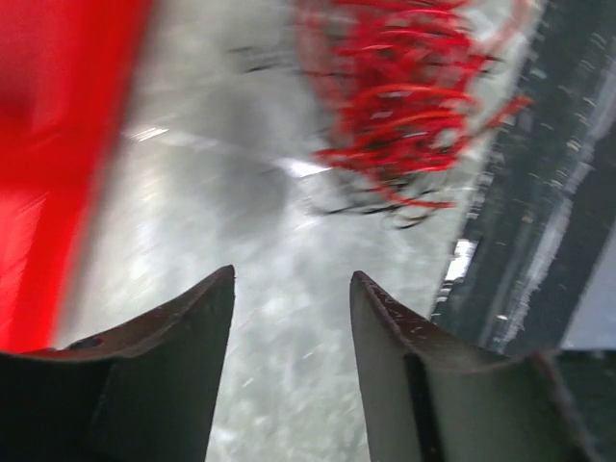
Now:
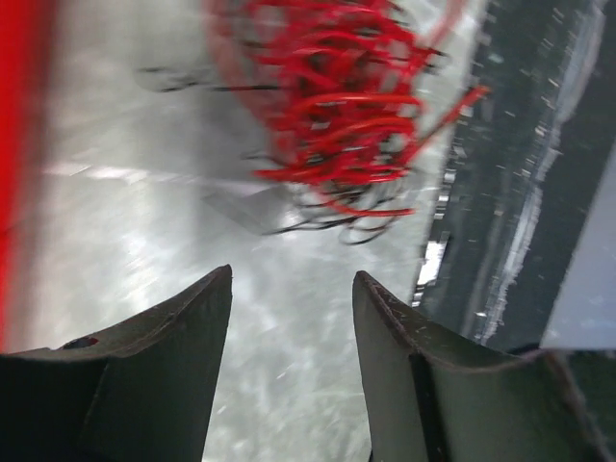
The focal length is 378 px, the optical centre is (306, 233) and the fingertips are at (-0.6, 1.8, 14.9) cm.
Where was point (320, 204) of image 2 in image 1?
[368, 190]
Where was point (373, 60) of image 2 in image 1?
[436, 60]
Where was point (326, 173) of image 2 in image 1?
[381, 158]
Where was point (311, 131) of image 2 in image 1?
[371, 119]
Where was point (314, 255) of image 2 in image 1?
[354, 239]
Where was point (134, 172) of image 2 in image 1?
[203, 141]
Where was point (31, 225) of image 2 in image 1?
[101, 184]
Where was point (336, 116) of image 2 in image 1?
[396, 108]
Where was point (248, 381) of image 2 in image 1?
[276, 357]
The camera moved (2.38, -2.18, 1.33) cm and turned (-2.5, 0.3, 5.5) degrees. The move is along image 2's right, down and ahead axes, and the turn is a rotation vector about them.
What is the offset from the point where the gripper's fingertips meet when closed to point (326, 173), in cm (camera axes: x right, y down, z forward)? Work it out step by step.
Same point in image 1: (381, 158)
Lens distortion: small
With the camera's turn undone = (381, 158) rotated by (2.5, -0.3, -5.5) degrees = (371, 134)
Shift in x = 371 - 326 = 45 px
Pixels from centre = 371 - 306 = 65 px
Depth = (focal length * move right - pixels from centre * move ahead) / shift = (378 * 2.38 - 65 * 1.33) / 45 = (899.64 - 86.45) / 45 = 813.19 / 45 = 18.1 cm
Right of the camera = (x - centre x) * depth / focal length = (326 - 306) * 18.1 / 378 = 1.0 cm
Down from the camera = (y - centre y) * depth / focal length = (173 - 233) * 18.1 / 378 = -2.9 cm
From the fingertips = (right, down, depth) - fingertips = (1.0, -2.9, 18.1) - (-0.6, 1.8, 14.9) = (1.6, -4.7, 3.2) cm
Between the fingers? no
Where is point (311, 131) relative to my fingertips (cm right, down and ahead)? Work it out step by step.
Same point in image 1: (371, 119)
Lens distortion: small
With the camera's turn undone = (371, 119) rotated by (2.5, -0.3, -5.5) degrees = (358, 95)
Shift in x = 358 - 311 = 47 px
Pixels from centre = 358 - 306 = 52 px
Depth = (focal length * move right - pixels from centre * move ahead) / shift = (378 * 2.38 - 52 * 1.33) / 47 = (899.64 - 69.16) / 47 = 830.48 / 47 = 17.7 cm
Right of the camera = (x - centre x) * depth / focal length = (311 - 306) * 17.7 / 378 = 0.2 cm
Down from the camera = (y - centre y) * depth / focal length = (131 - 233) * 17.7 / 378 = -4.8 cm
From the fingertips = (right, down, depth) - fingertips = (0.2, -4.8, 17.7) - (-0.6, 1.8, 14.9) = (0.8, -6.6, 2.8) cm
Between the fingers? no
